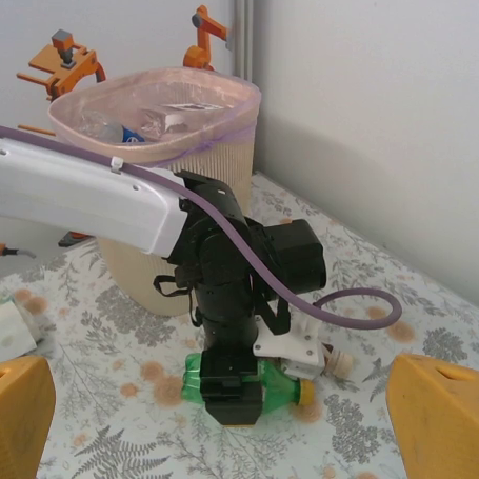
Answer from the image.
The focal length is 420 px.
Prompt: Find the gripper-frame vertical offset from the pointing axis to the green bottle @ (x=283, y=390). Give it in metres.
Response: 0.305 m down

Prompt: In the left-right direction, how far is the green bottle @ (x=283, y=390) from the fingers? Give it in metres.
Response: 0.074 m right

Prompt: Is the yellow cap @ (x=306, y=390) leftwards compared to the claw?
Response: no

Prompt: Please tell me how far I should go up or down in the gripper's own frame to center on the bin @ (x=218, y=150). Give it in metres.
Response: 0.067 m down

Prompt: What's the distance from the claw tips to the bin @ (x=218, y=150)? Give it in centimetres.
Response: 42.1 cm

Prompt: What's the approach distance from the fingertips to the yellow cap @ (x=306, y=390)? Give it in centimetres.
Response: 27.9 cm

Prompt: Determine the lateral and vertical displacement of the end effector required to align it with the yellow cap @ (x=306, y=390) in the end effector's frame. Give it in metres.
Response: 0.103 m right and 0.314 m down

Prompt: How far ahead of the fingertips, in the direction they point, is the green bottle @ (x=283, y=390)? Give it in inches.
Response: 10.7 in

